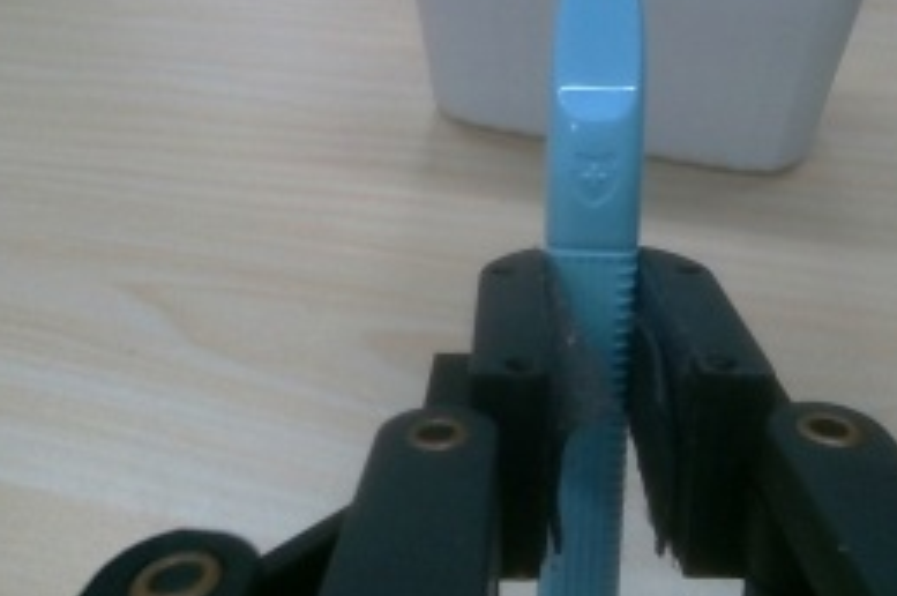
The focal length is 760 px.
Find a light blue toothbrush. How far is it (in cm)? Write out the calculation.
Location: (593, 150)
Opposite edges: (551, 262), (635, 264)
Span in the image = √((635 − 551)² + (264 − 262)²) = 84 px
Physical span ≈ 1.0 cm
Depth = focal length × physical span / span in the image = 760 × 1.0 / 84 = 9.0 cm
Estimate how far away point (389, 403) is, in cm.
21.5
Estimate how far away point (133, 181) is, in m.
0.281
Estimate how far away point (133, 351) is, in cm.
23.2
